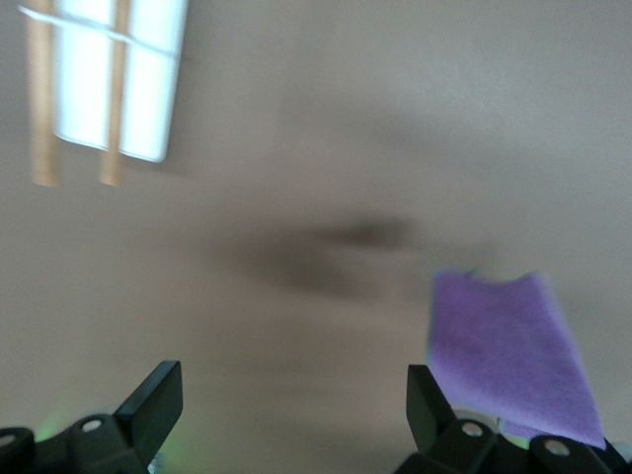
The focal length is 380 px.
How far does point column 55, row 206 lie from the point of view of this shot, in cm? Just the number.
43.9

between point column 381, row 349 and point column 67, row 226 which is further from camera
point column 381, row 349

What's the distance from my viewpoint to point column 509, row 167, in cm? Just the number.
50.8

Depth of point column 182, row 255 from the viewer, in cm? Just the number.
49.0

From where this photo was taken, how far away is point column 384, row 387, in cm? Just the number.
65.8

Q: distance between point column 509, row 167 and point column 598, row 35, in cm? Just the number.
17.4

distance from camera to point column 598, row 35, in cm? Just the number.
44.8

